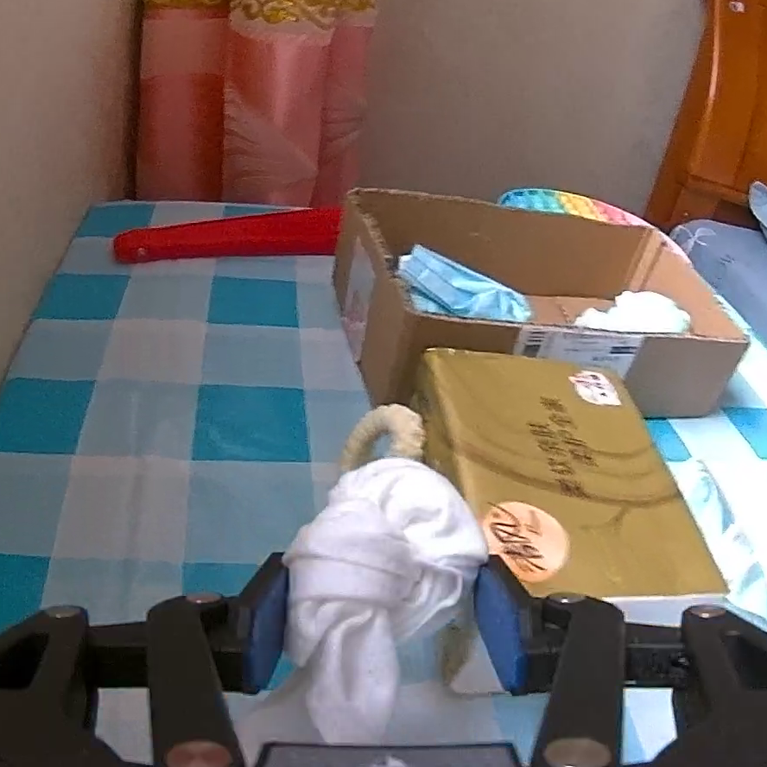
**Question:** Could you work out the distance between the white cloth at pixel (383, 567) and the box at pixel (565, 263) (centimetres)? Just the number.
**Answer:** 35.8

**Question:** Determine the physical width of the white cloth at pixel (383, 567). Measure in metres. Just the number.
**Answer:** 0.034

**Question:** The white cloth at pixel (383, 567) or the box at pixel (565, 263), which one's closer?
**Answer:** white cloth

